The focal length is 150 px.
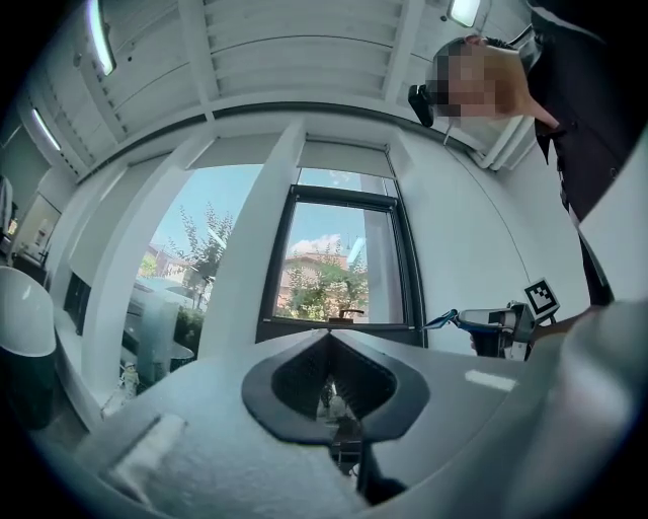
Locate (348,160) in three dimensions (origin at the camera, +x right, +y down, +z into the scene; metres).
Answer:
(0.158, -0.741, 1.063)

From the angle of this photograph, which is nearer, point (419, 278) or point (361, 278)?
point (419, 278)

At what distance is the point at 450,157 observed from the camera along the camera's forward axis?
1.00 meters

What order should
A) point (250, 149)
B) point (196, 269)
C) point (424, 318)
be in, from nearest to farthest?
point (424, 318)
point (196, 269)
point (250, 149)

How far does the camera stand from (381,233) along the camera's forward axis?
40.39 inches

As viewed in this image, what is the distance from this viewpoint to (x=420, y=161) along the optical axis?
2.737 feet

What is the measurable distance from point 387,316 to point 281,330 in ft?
1.90

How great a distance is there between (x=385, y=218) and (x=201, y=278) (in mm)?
1309

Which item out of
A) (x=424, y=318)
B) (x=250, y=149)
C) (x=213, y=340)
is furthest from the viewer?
(x=250, y=149)

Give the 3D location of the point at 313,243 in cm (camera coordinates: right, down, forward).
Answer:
(-9.1, -7.7, 92.6)

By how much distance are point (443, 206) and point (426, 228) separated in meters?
0.15

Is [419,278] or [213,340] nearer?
[213,340]

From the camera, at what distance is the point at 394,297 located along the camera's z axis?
826mm

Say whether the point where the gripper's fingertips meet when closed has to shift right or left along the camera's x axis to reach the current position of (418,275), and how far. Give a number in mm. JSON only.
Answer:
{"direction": "right", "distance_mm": 459}

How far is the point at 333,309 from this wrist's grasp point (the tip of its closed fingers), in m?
0.72

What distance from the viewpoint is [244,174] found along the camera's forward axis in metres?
1.00

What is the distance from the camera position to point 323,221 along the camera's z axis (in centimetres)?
99.7

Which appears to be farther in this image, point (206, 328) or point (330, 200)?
point (330, 200)

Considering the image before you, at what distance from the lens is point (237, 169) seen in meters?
1.00

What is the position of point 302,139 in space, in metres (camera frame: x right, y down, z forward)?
(-0.209, -0.938, 1.039)

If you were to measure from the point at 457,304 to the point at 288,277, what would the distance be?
805 millimetres

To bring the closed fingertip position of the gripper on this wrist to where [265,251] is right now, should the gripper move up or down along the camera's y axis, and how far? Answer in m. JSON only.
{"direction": "up", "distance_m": 0.073}

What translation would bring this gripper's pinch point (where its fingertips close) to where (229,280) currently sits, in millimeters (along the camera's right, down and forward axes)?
(-309, 19, 304)

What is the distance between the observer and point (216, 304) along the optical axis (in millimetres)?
375

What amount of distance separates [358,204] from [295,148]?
57.7 centimetres

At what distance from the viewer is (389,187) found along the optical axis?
1087 millimetres

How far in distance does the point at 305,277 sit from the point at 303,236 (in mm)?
258
